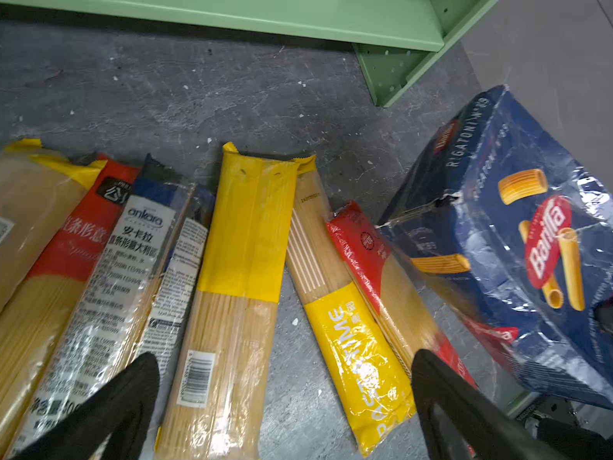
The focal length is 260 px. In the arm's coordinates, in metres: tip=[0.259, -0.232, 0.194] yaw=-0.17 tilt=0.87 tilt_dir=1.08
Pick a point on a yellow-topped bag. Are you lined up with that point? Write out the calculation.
Yellow-topped bag: pixel (245, 241)
Where the gripper would land if lowered vertically: (222, 342)
Offset right in the picture ≈ 0.015 m
Offset up in the picture ≈ 0.087 m
Picture right, in the arm's axes = (cos(yaw), sin(yaw)) = (cos(-0.17), sin(-0.17)) = (0.986, -0.169)
Picture up, in the arm's axes = (-sin(yaw), cos(yaw)) = (0.169, 0.986)
Move = offset right · picture right + offset up · picture up = 0.015 · (0.986, -0.169) + 0.087 · (0.169, 0.986) = (0.029, 0.083) m
Goal = tip + move = (0.259, -0.232) + (0.029, 0.083) = (0.288, -0.149) m
Length of the move = √(0.029² + 0.083²) = 0.088 m
Lined up (within 0.02 m)? 0.088 ≥ 0.02, so no
